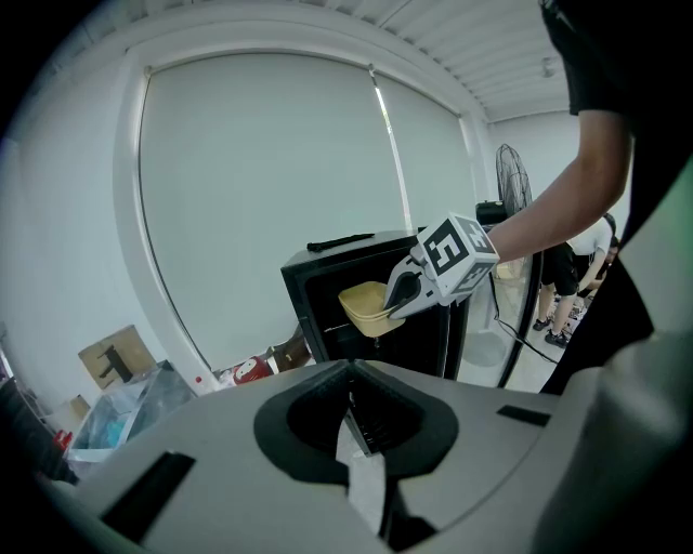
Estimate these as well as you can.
Query: does the spot at (433, 176) exceed 0.9 meters in distance from the camera
(yes/no)
Result: yes
Query: Which is the far one, the spot at (363, 249) or the spot at (365, 200)?
Result: the spot at (365, 200)
Query: Is distance camera to the spot at (408, 182) smaller than 0.7 meters? (yes/no)
Result: no
Query: Kindly provide the distance between the spot at (365, 200) and the spot at (363, 249). I need it in m.
Result: approx. 1.01 meters
Query: please estimate depth for the spot at (473, 197)
I need it in m.
Result: approx. 1.99 meters
Query: Judge whether the spot at (260, 358) lies more than 2.2 meters away from the camera. (yes/no)
Result: no
Query: What's the spatial distance between the spot at (433, 176) and the spot at (453, 166)? I need it in m.
Result: approx. 0.59 meters
